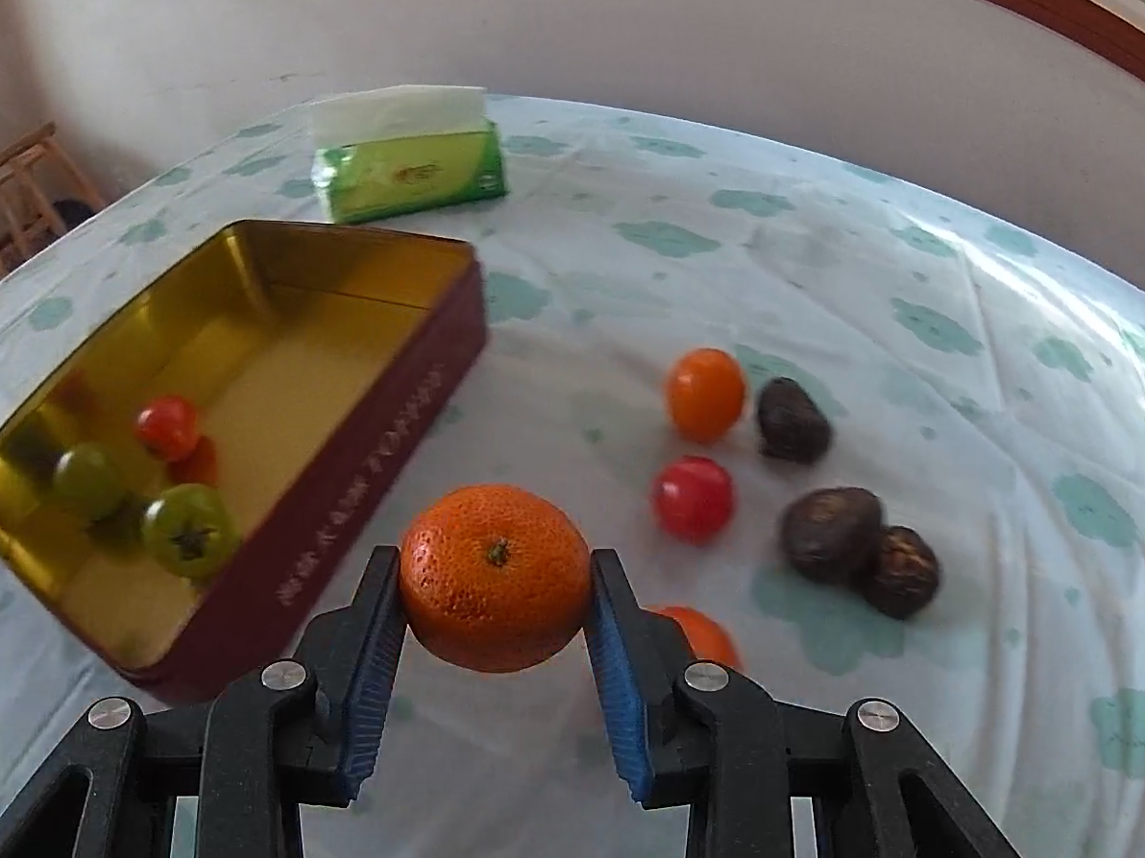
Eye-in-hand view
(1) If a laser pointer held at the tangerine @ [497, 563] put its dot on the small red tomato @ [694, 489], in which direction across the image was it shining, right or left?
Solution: Right
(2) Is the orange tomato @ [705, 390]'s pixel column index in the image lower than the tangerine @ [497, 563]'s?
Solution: No
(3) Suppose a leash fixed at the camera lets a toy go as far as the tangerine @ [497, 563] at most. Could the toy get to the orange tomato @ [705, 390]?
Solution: No
